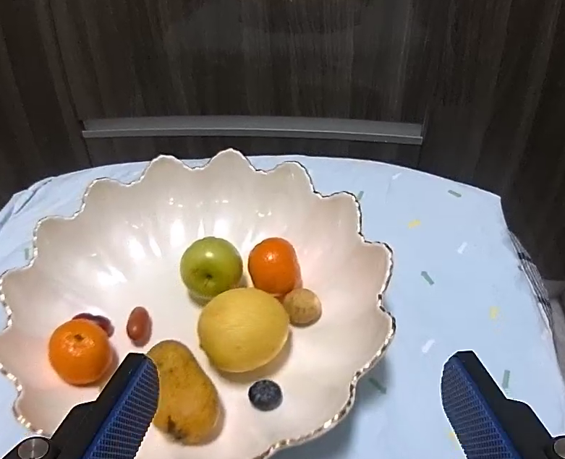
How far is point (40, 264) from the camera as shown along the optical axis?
1.061ft

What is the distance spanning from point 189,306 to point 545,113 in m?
0.603

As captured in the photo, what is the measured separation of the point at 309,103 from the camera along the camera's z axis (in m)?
0.663

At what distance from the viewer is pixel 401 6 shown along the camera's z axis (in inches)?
21.22

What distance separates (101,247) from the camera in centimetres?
36.6

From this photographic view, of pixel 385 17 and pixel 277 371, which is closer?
pixel 277 371

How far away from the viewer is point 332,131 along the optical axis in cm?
67.7

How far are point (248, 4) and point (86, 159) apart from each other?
423mm

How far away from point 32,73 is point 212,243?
58.2cm

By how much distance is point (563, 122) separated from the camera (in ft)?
1.983

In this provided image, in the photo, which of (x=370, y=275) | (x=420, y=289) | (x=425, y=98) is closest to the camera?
(x=370, y=275)

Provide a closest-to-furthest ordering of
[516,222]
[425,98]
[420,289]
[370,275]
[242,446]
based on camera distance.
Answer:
[242,446] < [370,275] < [420,289] < [425,98] < [516,222]

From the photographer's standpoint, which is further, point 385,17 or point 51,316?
point 385,17

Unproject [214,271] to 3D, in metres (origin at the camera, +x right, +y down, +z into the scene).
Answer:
(-0.050, 0.031, 0.324)

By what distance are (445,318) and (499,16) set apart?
44.9 cm

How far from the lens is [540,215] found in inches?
28.90

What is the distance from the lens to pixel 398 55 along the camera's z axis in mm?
590

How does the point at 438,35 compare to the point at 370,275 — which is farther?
the point at 438,35

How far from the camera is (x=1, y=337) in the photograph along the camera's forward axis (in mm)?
257

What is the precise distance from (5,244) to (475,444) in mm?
469

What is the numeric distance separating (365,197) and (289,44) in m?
0.290

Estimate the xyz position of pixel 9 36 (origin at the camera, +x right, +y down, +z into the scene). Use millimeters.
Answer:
(-472, -333, 614)

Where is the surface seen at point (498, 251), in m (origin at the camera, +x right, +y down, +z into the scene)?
(0.194, 0.019, 0.369)
